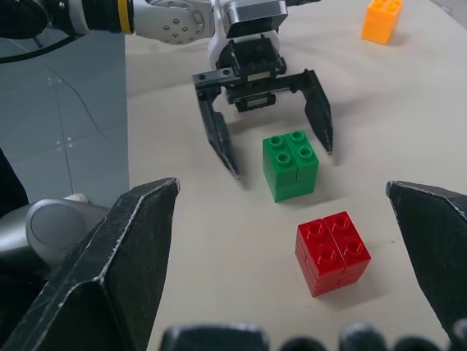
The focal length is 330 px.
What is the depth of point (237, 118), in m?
0.29
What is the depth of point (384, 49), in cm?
35.3
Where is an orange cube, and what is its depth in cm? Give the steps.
Position in the image: (383, 11)
Endpoints: (367, 13), (396, 22)
Size in the image = sqrt((396 - 367)^2 + (22 - 13)^2) = 30 px
True size ≈ 3.3 cm
Depth = focal length * true size / size in the image = 330 * 3.3 / 30 = 36.3 cm
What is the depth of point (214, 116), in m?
0.25
